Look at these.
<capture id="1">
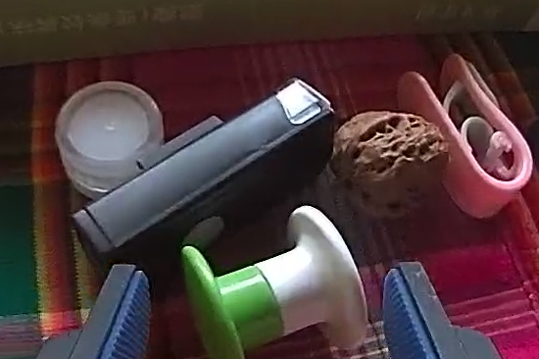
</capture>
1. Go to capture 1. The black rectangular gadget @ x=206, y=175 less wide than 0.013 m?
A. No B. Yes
A. No
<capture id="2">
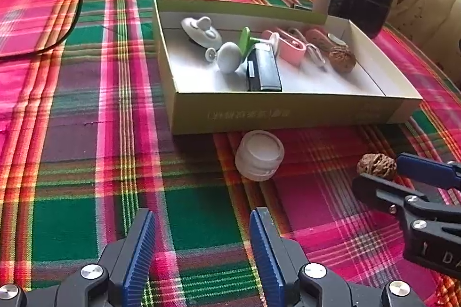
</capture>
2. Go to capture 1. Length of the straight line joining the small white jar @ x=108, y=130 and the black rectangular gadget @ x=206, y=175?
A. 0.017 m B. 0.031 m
B. 0.031 m
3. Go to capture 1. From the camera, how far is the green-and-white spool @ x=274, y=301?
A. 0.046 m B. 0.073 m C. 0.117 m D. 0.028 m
C. 0.117 m
